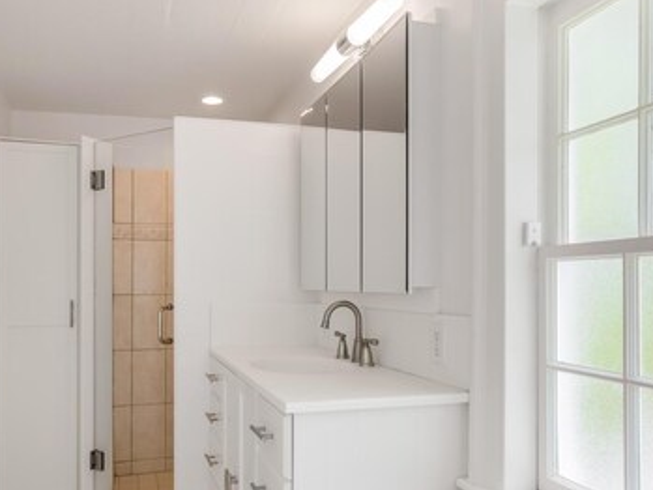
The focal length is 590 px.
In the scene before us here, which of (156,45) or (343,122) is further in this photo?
(156,45)

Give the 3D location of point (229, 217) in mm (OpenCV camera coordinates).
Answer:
(-432, -114, 2575)

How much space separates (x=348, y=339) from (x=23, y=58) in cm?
199

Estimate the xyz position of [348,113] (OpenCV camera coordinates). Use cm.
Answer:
(7, -47, 219)

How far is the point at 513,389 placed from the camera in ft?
4.69

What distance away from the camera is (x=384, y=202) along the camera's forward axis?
191cm

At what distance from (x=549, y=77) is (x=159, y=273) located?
1831mm

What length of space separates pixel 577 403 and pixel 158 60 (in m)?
2.33

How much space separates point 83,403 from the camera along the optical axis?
2.75m

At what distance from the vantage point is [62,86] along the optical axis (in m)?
3.13

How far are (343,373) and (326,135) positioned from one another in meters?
0.95

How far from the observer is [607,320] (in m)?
1.30

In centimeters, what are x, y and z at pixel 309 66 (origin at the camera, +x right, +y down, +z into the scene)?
(-9, -86, 294)

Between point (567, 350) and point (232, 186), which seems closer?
point (567, 350)

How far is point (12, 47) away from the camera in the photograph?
2601 mm

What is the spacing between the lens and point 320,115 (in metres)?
2.44

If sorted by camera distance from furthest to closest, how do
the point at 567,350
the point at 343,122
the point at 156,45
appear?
the point at 156,45 > the point at 343,122 > the point at 567,350

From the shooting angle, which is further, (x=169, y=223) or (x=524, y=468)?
(x=169, y=223)

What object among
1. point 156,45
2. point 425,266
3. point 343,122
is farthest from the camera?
point 156,45

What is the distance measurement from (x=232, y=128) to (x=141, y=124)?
147cm

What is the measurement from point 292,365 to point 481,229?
40.2 inches

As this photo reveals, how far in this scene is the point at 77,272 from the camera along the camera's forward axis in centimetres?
290

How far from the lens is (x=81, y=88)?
10.4 feet
